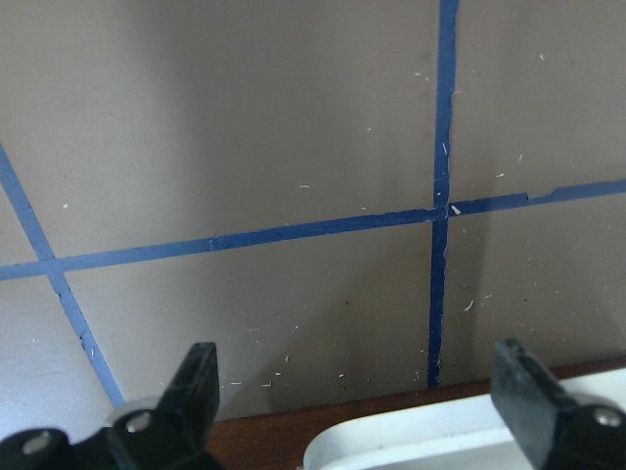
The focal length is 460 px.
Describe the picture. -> A grey surface marked with crossing blue lines and scattered with small pale bits is seen from above, with a white round-cornered object, a brown strip and dark gripper fingers at the bottom.
Which one is deeper in the image, the spot at x=378, y=216 or the spot at x=478, y=448? -> the spot at x=378, y=216
Distance of the spot at x=508, y=101 from the lens, in millimetres? -> Approximately 250 mm.
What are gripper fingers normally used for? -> They are used to grasp and hold objects.
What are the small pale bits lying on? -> The grey surface with blue lines
